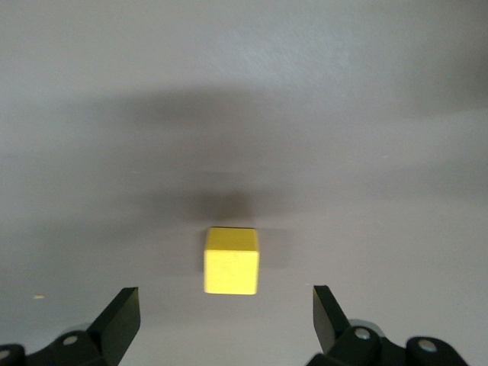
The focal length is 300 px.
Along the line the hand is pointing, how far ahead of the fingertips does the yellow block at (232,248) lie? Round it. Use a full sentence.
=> The fingertips would come level with the yellow block at (232,248) after a forward move of 12 cm.
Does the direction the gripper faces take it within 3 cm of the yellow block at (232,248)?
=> Yes.
